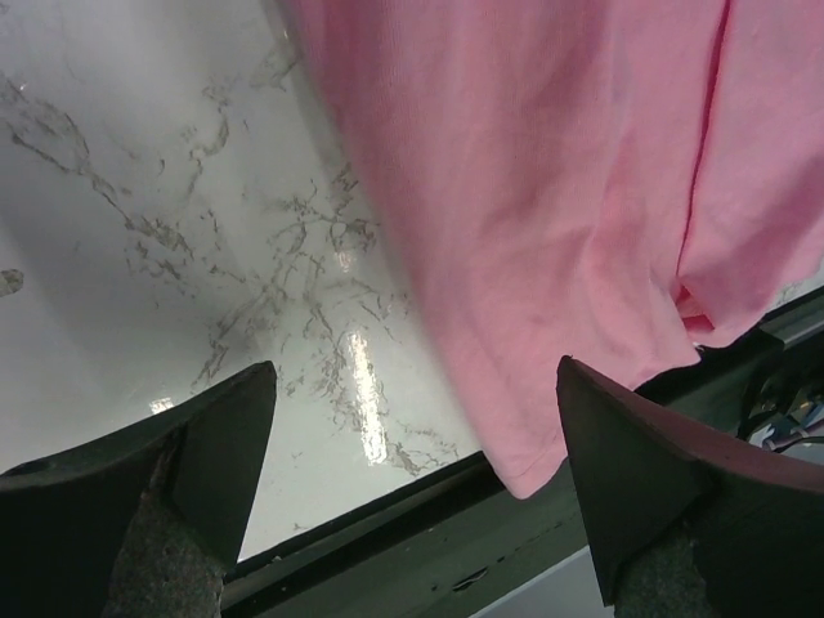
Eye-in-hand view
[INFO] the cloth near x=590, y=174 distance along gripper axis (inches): 2.7
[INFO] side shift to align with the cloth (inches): right: 2.4
